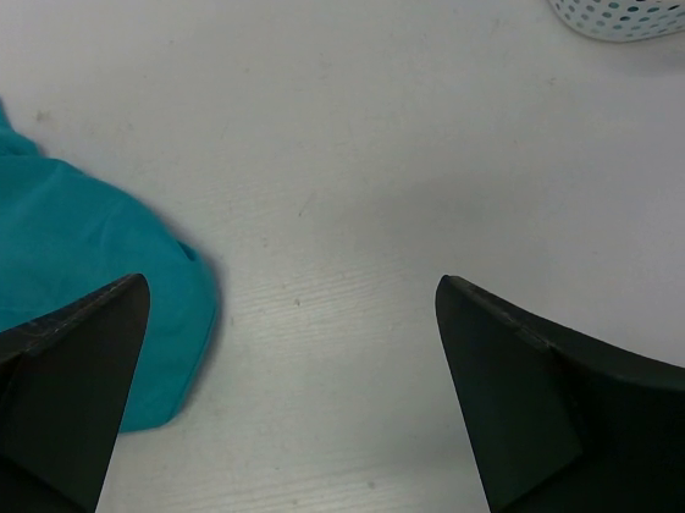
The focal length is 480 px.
Q: Compared with the right side of the image, does the left side show less or more of the basket at (605, 3)?
A: less
Q: If the image is split into two equal columns numbered 0 and 1 from the right, which holds the teal cloth at (14, 235), column 1 or column 0?
A: column 1
